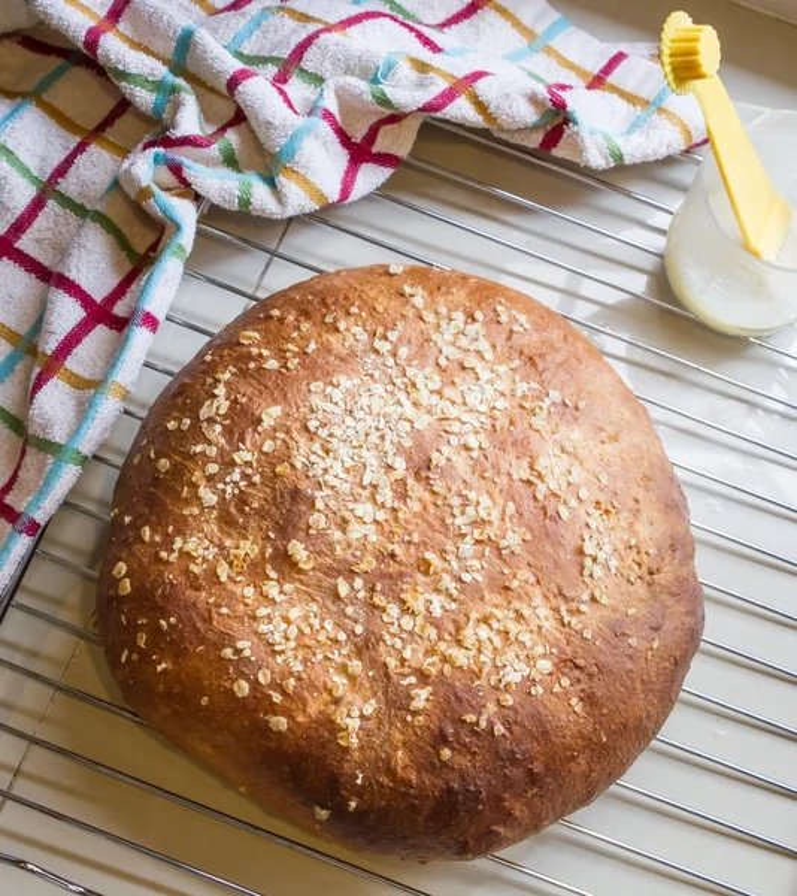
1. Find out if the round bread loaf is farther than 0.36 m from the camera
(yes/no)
yes
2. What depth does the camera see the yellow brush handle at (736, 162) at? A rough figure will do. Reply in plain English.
Somewhere near 0.68 m.
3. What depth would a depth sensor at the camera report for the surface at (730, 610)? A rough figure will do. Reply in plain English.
Around 0.71 m.
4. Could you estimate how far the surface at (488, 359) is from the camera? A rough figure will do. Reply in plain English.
The camera is 0.65 m from the surface at (488, 359).
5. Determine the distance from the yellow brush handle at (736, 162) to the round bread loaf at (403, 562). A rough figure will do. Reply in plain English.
My estimate is 0.23 m.
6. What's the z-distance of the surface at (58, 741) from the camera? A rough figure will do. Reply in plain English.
Its depth is about 0.68 m.
